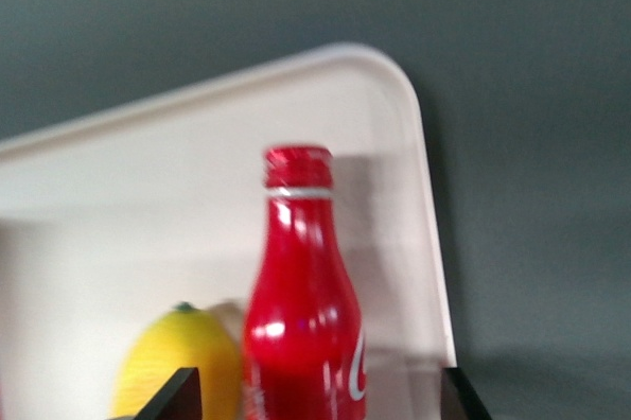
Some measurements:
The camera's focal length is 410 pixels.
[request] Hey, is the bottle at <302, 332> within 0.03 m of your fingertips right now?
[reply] yes
